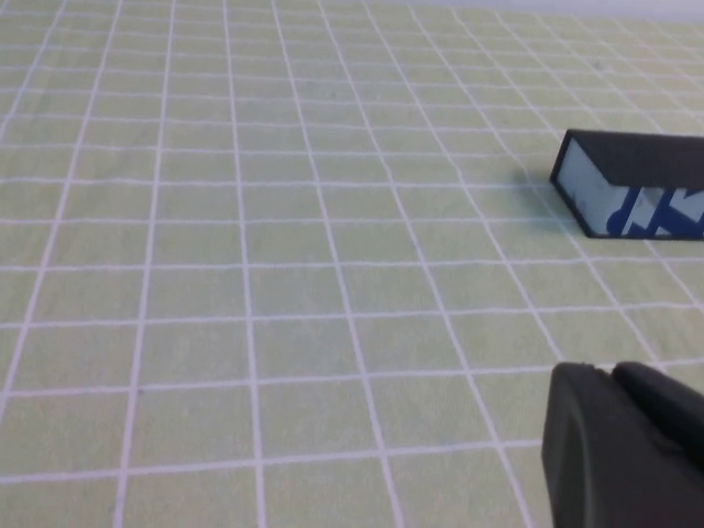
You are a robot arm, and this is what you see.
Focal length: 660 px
(1) Let me know whether the spot at pixel <656, 465> is farther from the camera than 17 cm.
Solution: nope
(2) Let me know whether the spot at pixel <336, 298> is farther from the camera than 16 cm.
Solution: yep
(3) Let me know whether the spot at pixel <180, 24> is farther from the camera than 41 cm.
Solution: yep
(4) Let me know whether the spot at pixel <345, 230> is farther from the camera than 16 cm.
Solution: yep
(5) Let me know whether the spot at pixel <646, 67> is farther from the camera than 32 cm.
Solution: yep
(6) Let me know whether the spot at pixel <47, 172> is farther from the camera than 90 cm.
Solution: nope
(7) Tell me if the spot at pixel <624, 100> is beyond 30 cm from the camera.
Solution: yep
